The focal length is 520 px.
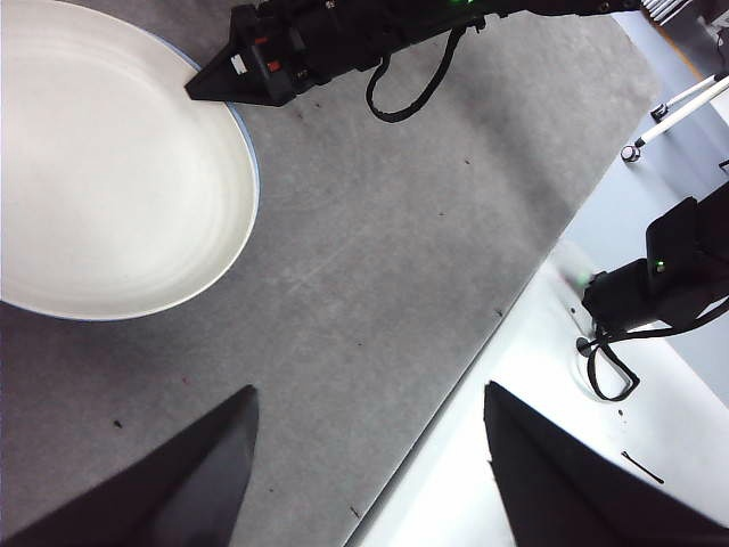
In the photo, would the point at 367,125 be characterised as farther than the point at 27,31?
Yes

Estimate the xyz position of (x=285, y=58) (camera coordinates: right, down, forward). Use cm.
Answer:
(-5.3, -13.1, 31.6)

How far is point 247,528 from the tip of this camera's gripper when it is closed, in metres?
0.23

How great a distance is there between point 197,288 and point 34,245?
0.09 metres

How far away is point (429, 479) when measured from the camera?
378mm

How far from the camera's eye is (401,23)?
0.29 meters

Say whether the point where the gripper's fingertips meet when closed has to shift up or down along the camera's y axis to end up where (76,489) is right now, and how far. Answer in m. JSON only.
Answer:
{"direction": "down", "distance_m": 0.085}

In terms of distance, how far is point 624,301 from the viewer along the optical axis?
488mm

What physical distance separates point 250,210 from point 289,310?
8.5 cm

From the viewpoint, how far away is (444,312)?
1.452 ft

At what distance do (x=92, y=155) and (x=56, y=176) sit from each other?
23mm

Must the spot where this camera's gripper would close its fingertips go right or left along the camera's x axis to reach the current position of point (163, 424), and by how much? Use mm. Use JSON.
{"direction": "left", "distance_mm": 125}

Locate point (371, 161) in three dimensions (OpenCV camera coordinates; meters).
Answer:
(-0.001, -0.102, 0.464)

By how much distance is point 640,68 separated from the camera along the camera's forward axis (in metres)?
0.81

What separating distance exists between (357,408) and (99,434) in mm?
163

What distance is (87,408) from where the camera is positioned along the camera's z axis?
0.29 m

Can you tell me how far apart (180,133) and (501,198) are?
325 mm

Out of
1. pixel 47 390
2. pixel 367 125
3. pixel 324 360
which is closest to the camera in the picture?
pixel 47 390

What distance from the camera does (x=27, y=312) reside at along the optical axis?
29.3cm

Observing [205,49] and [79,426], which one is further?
[205,49]

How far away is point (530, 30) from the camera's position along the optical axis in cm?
68.8

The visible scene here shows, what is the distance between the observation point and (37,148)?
0.30 meters

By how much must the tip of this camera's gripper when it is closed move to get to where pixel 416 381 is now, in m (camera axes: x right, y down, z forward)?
(0.033, 0.054, 0.281)

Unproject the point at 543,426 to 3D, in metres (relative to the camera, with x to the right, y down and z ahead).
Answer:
(0.032, 0.028, 0.097)

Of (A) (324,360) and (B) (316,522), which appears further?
(A) (324,360)

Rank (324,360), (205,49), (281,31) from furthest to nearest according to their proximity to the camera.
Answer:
(205,49) → (324,360) → (281,31)

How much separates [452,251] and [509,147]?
173mm
